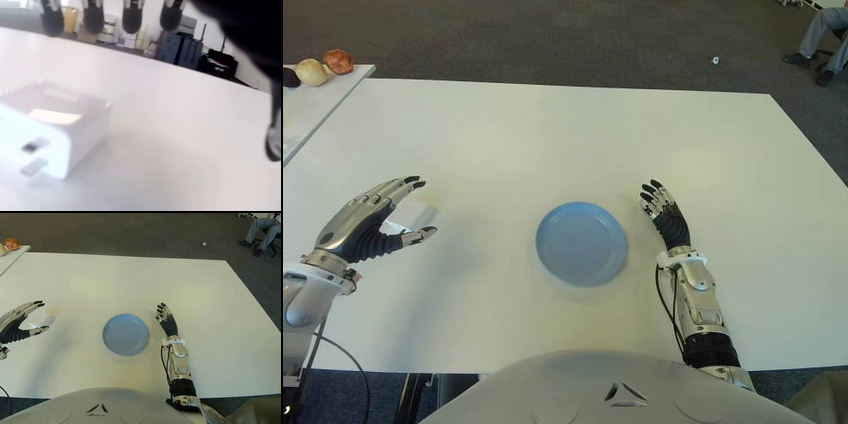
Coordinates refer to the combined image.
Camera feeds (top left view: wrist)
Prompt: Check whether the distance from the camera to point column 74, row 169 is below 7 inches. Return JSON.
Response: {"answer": true}

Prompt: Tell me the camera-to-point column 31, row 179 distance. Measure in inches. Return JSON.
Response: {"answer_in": 4.3}

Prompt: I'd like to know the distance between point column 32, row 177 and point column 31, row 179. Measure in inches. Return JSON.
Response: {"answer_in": 0.1}

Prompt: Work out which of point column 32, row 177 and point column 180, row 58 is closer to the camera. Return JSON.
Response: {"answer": "point column 32, row 177"}

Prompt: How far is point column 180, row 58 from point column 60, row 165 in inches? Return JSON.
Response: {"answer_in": 199.1}

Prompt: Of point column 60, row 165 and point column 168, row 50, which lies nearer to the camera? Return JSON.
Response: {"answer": "point column 60, row 165"}

